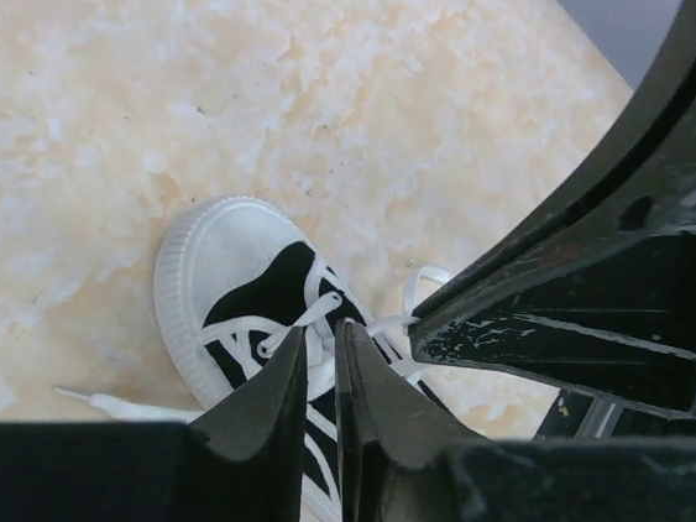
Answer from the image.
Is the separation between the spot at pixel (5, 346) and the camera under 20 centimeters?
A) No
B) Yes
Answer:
A
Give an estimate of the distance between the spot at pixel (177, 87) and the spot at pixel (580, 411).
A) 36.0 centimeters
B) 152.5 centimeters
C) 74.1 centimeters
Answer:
A
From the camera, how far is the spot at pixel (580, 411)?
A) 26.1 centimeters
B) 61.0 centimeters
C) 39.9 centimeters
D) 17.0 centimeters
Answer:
C
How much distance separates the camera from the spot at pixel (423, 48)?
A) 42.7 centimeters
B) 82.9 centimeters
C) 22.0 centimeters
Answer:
A
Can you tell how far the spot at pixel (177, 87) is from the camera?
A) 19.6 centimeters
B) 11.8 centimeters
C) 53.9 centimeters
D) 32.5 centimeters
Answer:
D
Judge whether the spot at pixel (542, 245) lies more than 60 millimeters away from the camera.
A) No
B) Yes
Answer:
B
